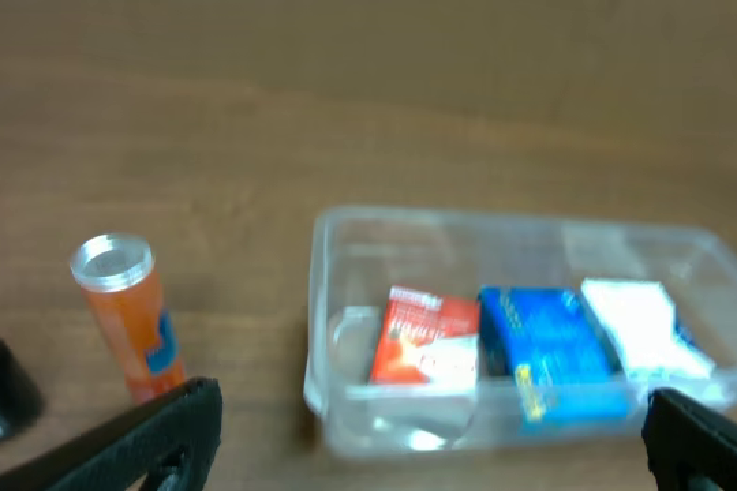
For alignment with the dark bottle @ (15, 393), is a rightward move of the end effector required?
Answer: No.
The orange bottle @ (112, 261) sideways from the fingers: how far in centimeters?
Answer: Left: 13.1 centimetres.
7 centimetres forward along the gripper axis — would that still leave it short of the orange bottle @ (112, 261)?
Answer: Yes.
